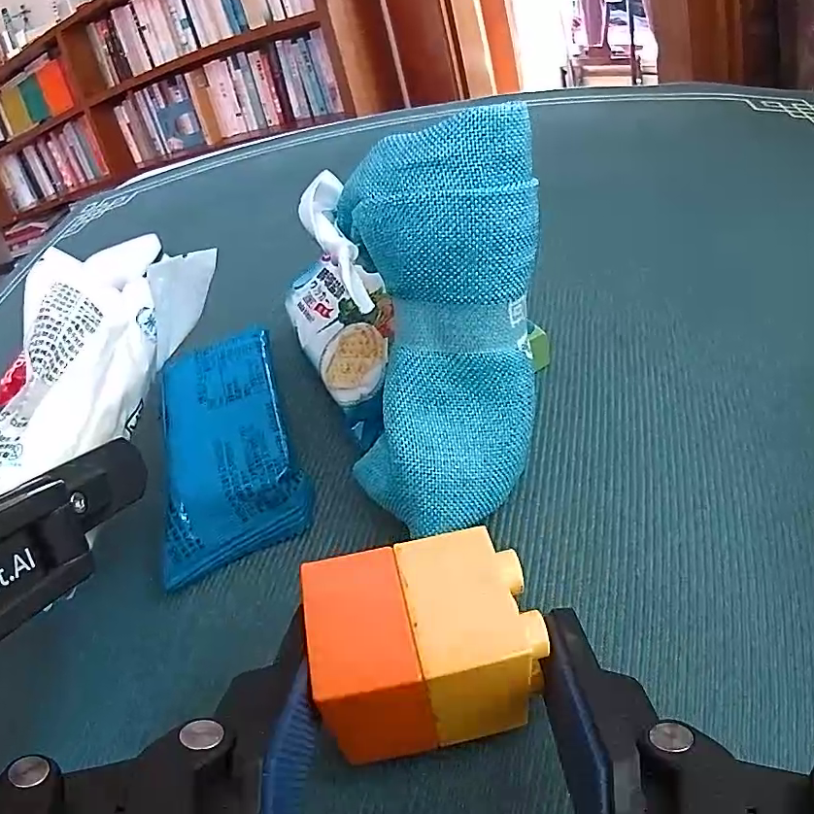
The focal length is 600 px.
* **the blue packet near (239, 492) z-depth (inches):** 6.5
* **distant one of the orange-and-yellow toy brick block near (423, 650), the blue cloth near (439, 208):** blue cloth
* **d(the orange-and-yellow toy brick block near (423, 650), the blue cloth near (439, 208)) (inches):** 3.6
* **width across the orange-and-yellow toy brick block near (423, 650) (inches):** 1.6
